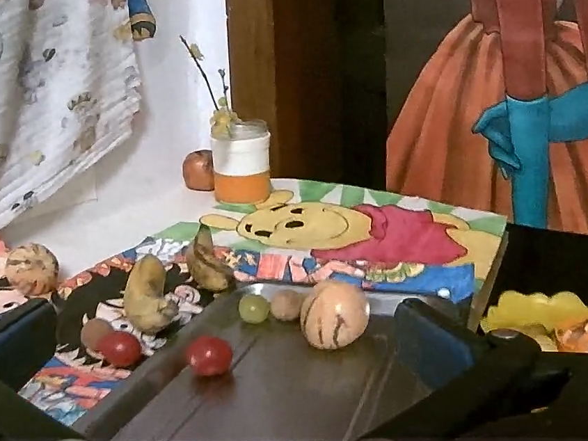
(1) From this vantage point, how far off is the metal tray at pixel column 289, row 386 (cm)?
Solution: 33.6 cm
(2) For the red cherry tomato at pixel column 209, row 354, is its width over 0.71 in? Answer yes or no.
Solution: yes
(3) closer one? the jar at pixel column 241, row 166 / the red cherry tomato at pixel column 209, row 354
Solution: the red cherry tomato
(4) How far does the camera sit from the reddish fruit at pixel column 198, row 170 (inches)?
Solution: 30.3 in
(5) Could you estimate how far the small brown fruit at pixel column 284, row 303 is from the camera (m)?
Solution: 0.417 m
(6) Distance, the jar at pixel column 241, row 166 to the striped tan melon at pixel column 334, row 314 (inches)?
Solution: 14.2 in
